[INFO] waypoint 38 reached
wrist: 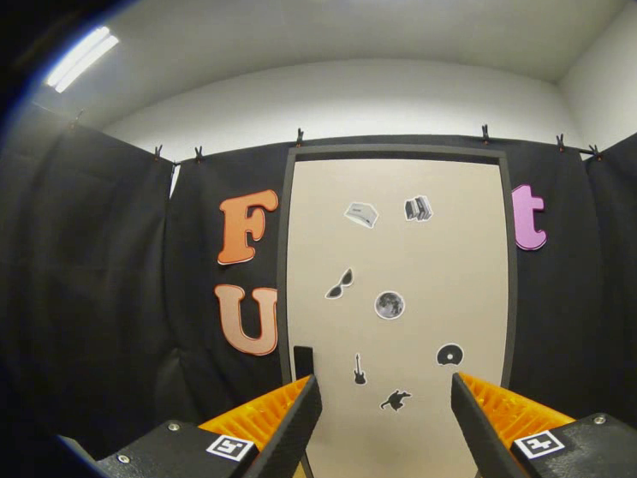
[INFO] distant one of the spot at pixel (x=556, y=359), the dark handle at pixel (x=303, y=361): spot at pixel (x=556, y=359)
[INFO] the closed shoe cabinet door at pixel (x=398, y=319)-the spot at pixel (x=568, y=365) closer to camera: closed shoe cabinet door at pixel (x=398, y=319)
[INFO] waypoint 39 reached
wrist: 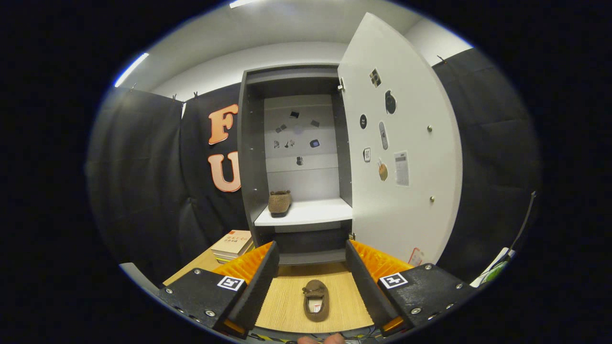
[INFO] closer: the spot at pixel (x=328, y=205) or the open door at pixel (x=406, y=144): open door at pixel (x=406, y=144)
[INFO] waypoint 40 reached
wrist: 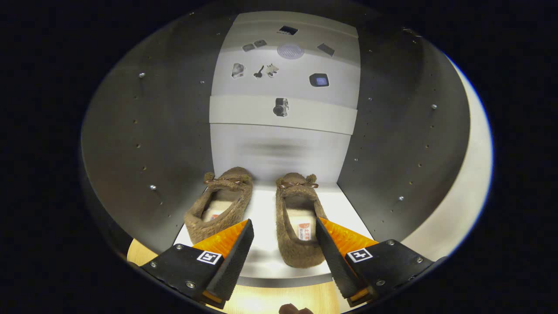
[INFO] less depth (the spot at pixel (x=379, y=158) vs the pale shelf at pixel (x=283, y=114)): spot at pixel (x=379, y=158)
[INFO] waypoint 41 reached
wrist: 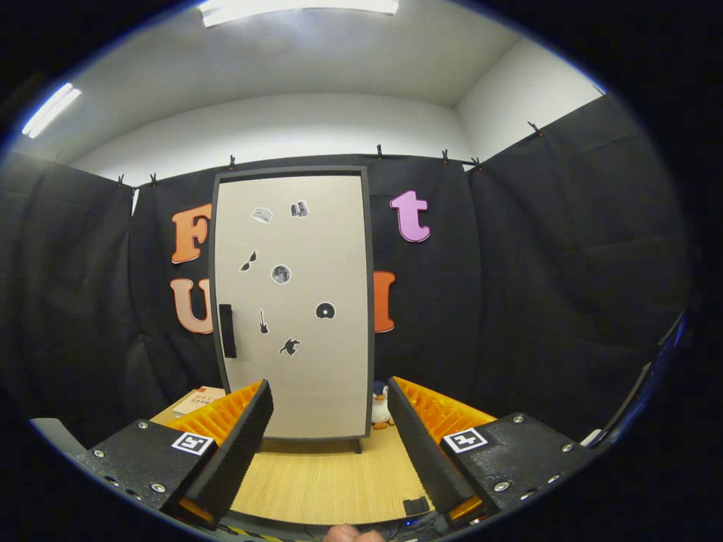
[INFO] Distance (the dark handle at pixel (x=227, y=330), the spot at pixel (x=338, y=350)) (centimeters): 25
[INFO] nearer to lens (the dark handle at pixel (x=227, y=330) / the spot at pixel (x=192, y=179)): dark handle at pixel (x=227, y=330)
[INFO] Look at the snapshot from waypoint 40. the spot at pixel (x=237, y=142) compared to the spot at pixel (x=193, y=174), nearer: spot at pixel (x=193, y=174)
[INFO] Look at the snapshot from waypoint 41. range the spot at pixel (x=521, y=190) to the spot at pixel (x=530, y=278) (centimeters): 44
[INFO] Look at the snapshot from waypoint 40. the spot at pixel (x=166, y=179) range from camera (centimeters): 16
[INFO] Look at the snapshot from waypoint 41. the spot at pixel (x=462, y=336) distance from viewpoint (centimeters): 108
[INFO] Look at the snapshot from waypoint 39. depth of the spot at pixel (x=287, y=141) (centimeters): 71
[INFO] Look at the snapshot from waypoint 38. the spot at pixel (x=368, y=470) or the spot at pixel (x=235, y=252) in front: spot at pixel (x=368, y=470)
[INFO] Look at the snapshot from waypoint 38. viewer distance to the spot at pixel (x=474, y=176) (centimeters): 39
